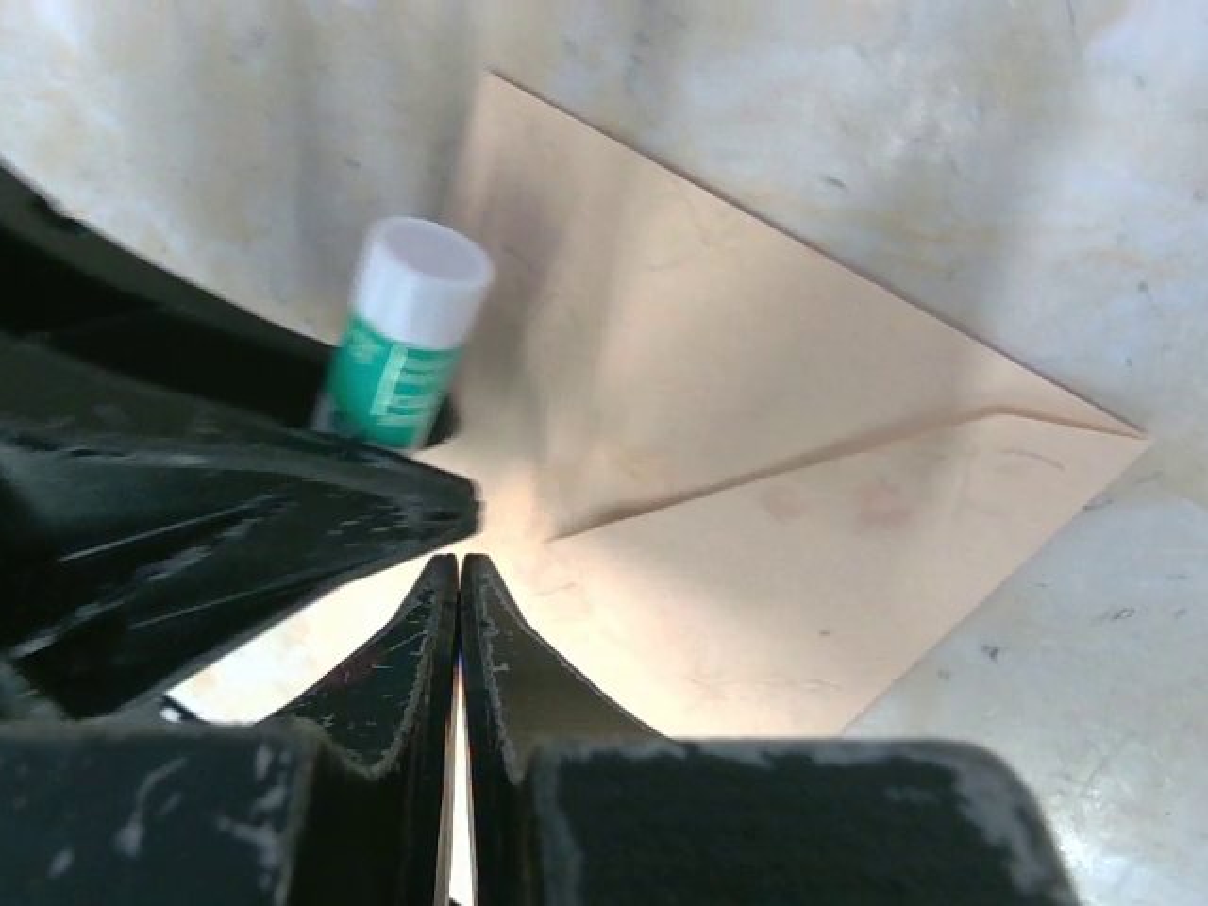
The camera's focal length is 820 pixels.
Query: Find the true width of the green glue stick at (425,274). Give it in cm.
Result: 1.7cm
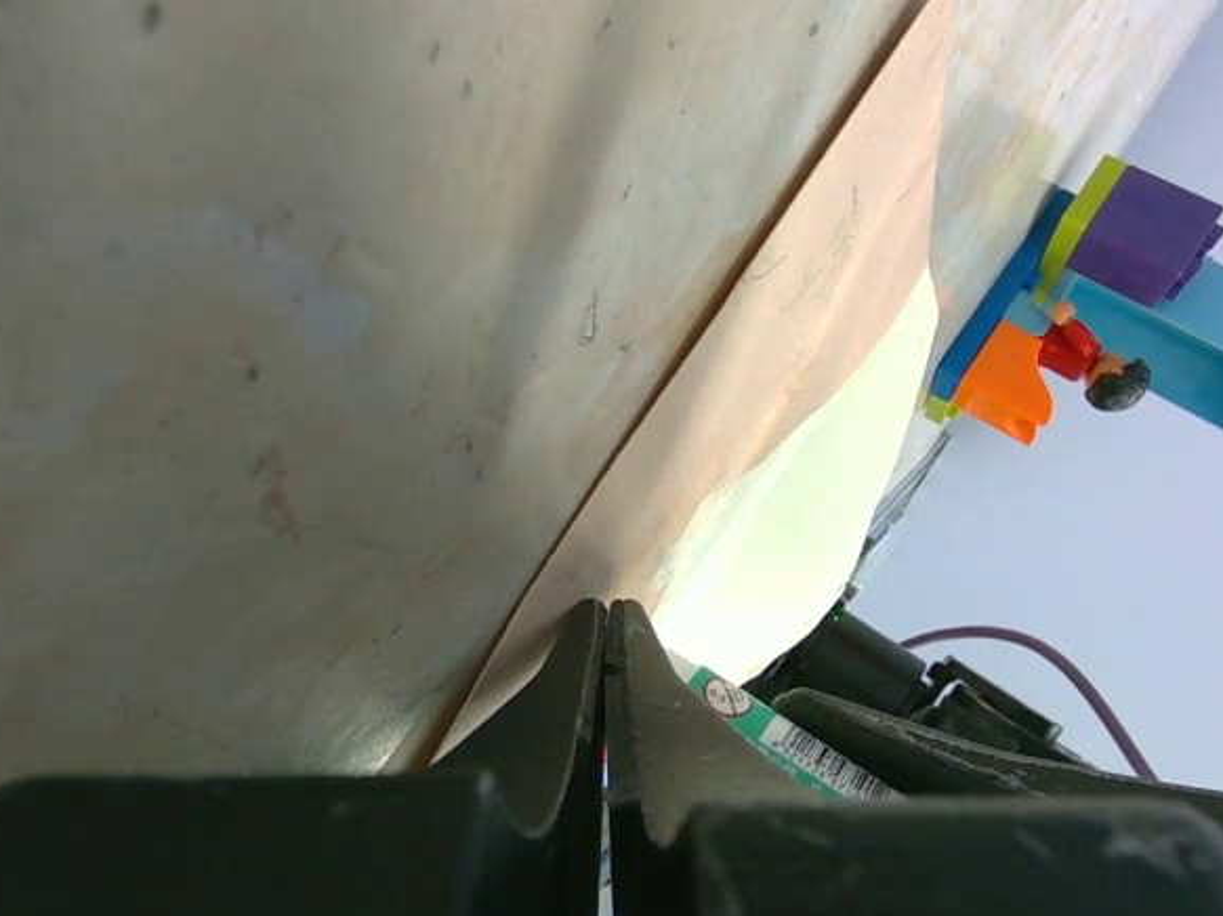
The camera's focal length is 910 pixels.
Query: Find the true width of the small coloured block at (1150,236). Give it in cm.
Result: 3.9cm
